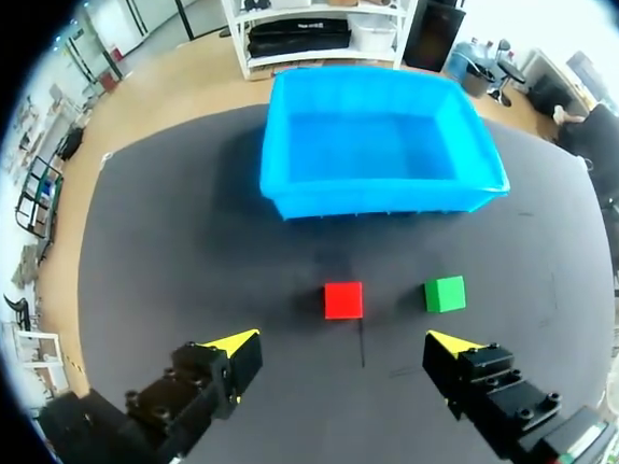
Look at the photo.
Edge to edge, the red cube at (342, 300) spans 3.2 cm.
The camera is separated from the red cube at (342, 300) by 18.3 cm.
Between the empty box and the green cube at (445, 295), the one that lies farther from the camera is the empty box.
